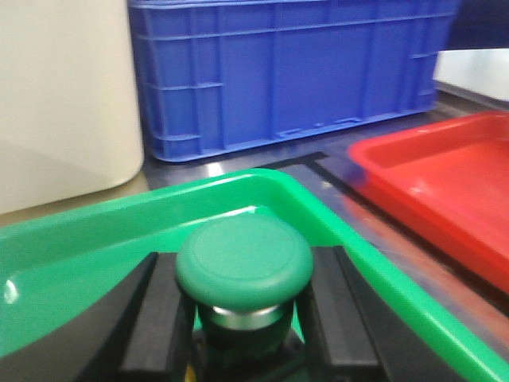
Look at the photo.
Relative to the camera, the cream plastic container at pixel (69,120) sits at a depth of 34.3 centimetres.
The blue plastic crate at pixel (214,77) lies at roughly 41.5 centimetres from the camera.
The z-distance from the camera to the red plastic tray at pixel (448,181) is 40.8 centimetres.
